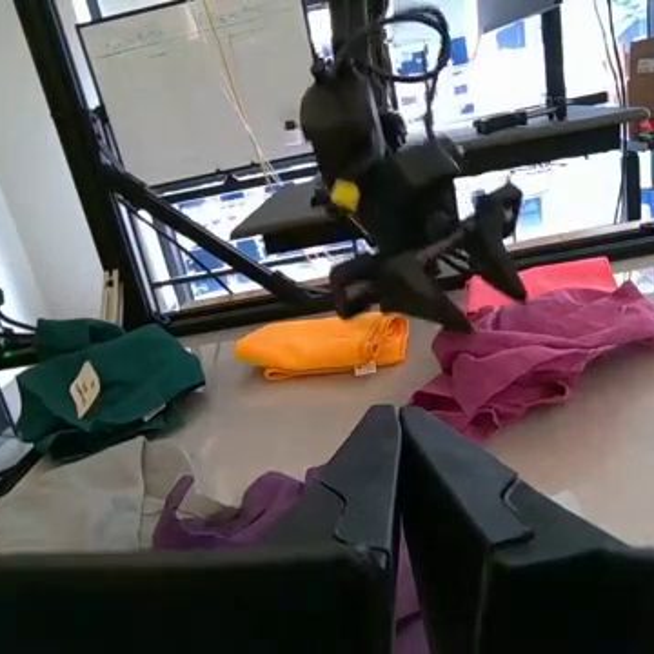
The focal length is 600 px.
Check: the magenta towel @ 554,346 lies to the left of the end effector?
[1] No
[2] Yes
[1]

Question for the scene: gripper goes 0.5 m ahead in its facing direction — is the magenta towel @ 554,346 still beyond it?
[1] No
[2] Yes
[1]

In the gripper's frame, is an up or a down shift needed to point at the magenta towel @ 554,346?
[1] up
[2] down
[2]

